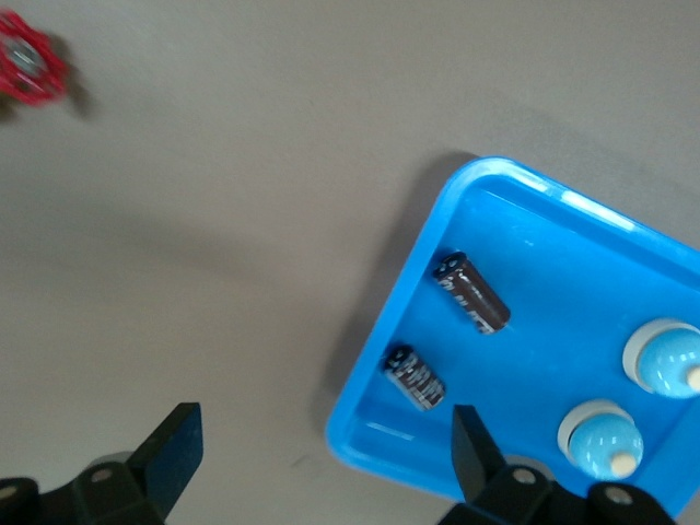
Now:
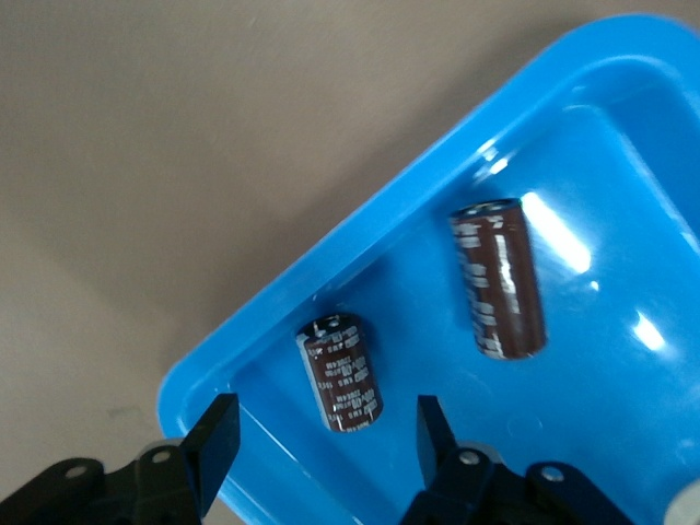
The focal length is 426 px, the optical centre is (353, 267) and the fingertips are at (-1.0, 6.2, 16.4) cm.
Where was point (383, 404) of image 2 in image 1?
[445, 382]
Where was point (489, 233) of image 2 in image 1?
[458, 279]
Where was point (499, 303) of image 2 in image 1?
[478, 308]
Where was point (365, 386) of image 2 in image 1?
[432, 379]
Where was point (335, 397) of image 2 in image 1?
[420, 392]
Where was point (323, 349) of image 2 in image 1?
[403, 372]
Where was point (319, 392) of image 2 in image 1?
[411, 394]
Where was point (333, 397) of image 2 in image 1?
[418, 393]
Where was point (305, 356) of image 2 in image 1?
[394, 380]
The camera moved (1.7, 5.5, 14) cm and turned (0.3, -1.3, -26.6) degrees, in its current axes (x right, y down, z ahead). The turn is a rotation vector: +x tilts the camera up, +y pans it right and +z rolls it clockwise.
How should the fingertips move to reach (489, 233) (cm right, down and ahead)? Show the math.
Match in image 1: (458, 279)
Lens distortion: small
With the camera's turn undone = (458, 279) rotated by (-0.3, 1.3, 26.6) degrees = (451, 329)
Shift in y = 329 - 233 = 96 px
Pixels from centre = 329 - 267 = 62 px
Depth = (focal length * move down - pixels from centre * move ahead) / shift = (426 * 5.5 - 62 * 14) / 96 = (2343 - 868) / 96 = 1475 / 96 = 15.4 cm
Right of the camera = (x - centre x) * depth / focal length = (489 - 353) * 15.4 / 426 = 4.9 cm
Down from the camera = (y - centre y) * depth / focal length = (233 - 267) * 15.4 / 426 = -1.2 cm
From the fingertips = (right, down, depth) - fingertips = (4.9, -1.2, 15.4) - (-1.0, 6.2, 16.4) = (5.9, -7.4, -1.0) cm
Between the fingers? no
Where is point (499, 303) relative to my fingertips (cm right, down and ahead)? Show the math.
Match in image 1: (478, 308)
Lens distortion: small
With the camera's turn undone = (478, 308) rotated by (-0.3, 1.3, 26.6) degrees = (456, 365)
Shift in y = 365 - 303 = 62 px
Pixels from centre = 365 - 267 = 98 px
Depth = (focal length * move down - pixels from centre * move ahead) / shift = (426 * 5.5 - 98 * 14) / 62 = (2343 - 1372) / 62 = 971 / 62 = 15.7 cm
Right of the camera = (x - centre x) * depth / focal length = (499 - 353) * 15.7 / 426 = 5.4 cm
Down from the camera = (y - centre y) * depth / focal length = (303 - 267) * 15.7 / 426 = 1.3 cm
From the fingertips = (right, down, depth) - fingertips = (5.4, 1.3, 15.7) - (-1.0, 6.2, 16.4) = (6.4, -4.9, -0.7) cm
Between the fingers? no
